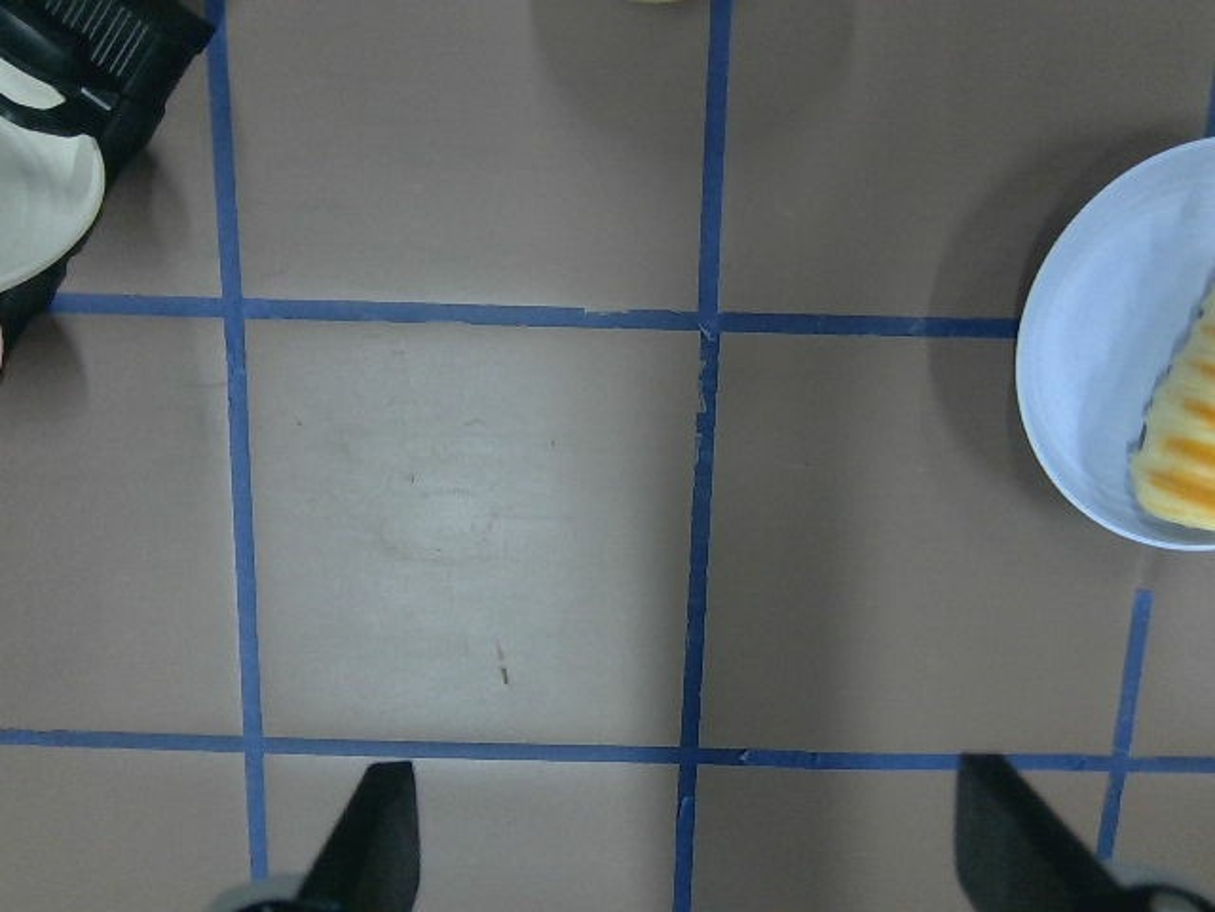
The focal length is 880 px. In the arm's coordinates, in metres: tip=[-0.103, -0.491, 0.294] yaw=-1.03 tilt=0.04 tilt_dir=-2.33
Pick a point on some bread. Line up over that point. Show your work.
Bread: pixel (1174, 460)
Where the gripper would land: (635, 484)
Gap right in the image ≈ 0.260 m
Gap up in the image ≈ 0.012 m
Image right, in the arm's axes = (cos(yaw), sin(yaw)) = (cos(-1.03), sin(-1.03)) = (0.515, -0.857)
Image up, in the arm's axes = (-sin(yaw), cos(yaw)) = (0.857, 0.515)
Move = gap right · image right + gap up · image up = 0.260 · (0.515, -0.857) + 0.012 · (0.857, 0.515) = (0.144, -0.217) m
New position = tip + move = (-0.103, -0.491) + (0.144, -0.217) = (0.041, -0.708) m
Distance to move = √(0.144² + (-0.217)²) = 0.260 m
Lined up before moving (within 0.02 m)? 0.260 ≥ 0.02, so no
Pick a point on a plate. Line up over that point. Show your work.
Plate: pixel (1124, 280)
Where the gripper would land: (635, 484)
Gap right in the image ≈ 0.247 m
Gap up in the image ≈ 0.099 m
Image right, in the arm's axes = (cos(yaw), sin(yaw)) = (cos(-1.03), sin(-1.03)) = (0.515, -0.857)
Image up, in the arm's axes = (-sin(yaw), cos(yaw)) = (0.857, 0.515)
Move = gap right · image right + gap up · image up = 0.247 · (0.515, -0.857) + 0.099 · (0.857, 0.515) = (0.212, -0.161) m
New position = tip + move = (-0.103, -0.491) + (0.212, -0.161) = (0.109, -0.652) m
Distance to move = √(0.212² + (-0.161)²) = 0.266 m
Lined up before moving (within 0.02 m)? 0.266 ≥ 0.02, so no
